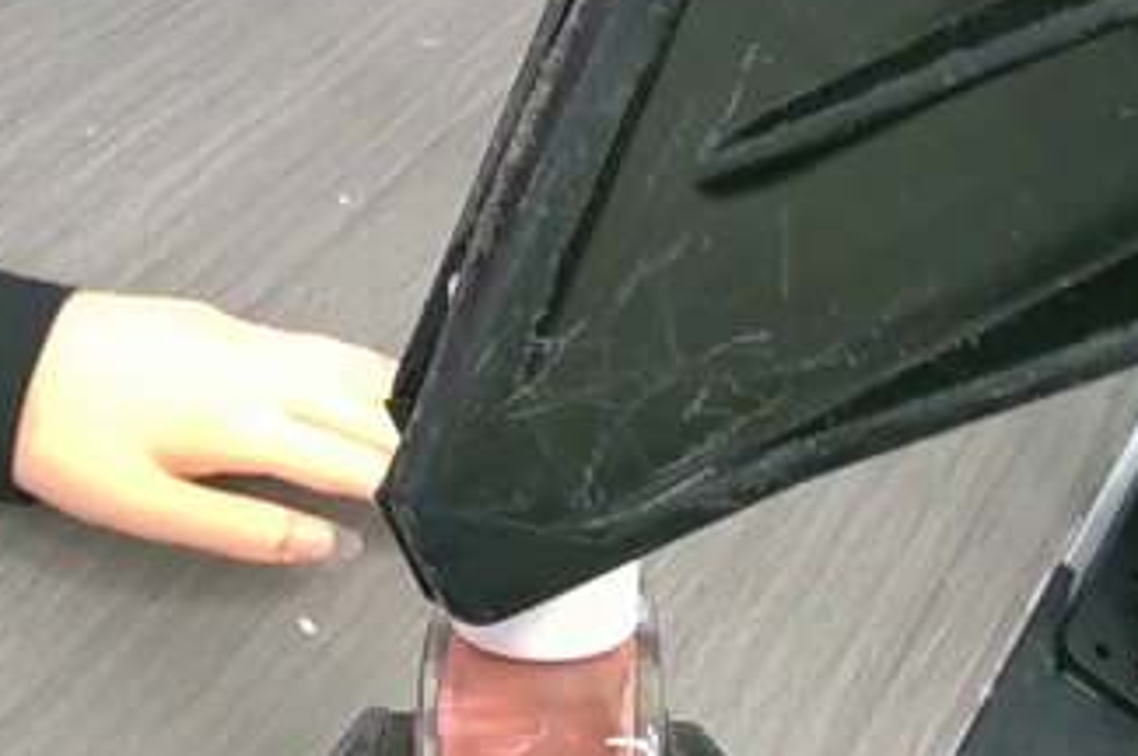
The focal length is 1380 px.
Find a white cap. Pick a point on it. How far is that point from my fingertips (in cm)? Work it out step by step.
Where the fingertips would meet: pixel (536, 742), depth ≈ 14.9 cm
White cap: pixel (600, 617), depth ≈ 11.1 cm
Ahead = object depth - fingertip depth = 11.1 - 14.9 = -3.8 cm
Right of the fingertips ≈ 0.6 cm
Down from the fingertips ≈ -1.5 cm
Distance = √(ahead² + right² + down²) = √((-3.8)² + 0.6² + (-1.5)²) = 4.1 cm
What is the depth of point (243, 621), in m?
0.411
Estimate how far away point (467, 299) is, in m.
0.099
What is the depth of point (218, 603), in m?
0.412
